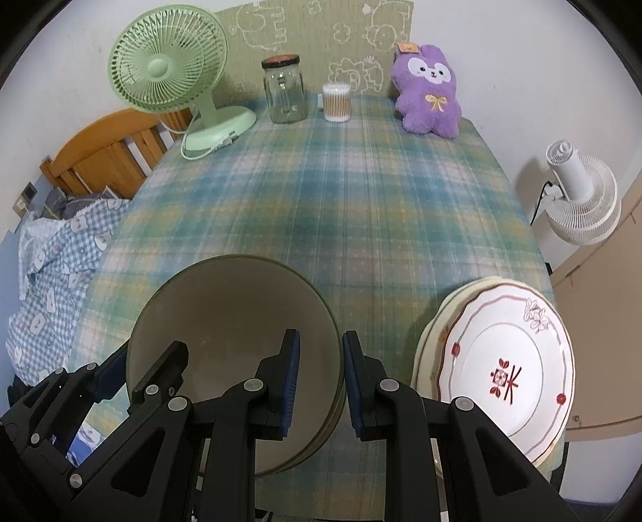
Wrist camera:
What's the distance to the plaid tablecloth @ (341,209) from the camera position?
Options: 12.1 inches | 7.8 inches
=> 12.1 inches
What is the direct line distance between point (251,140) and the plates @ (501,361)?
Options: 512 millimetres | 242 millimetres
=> 512 millimetres
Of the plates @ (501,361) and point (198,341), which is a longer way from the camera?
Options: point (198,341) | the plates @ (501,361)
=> the plates @ (501,361)
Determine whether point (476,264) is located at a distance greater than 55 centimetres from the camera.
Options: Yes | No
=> No
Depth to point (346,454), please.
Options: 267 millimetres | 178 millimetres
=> 178 millimetres
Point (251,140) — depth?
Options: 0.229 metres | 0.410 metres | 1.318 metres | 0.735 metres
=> 0.410 metres
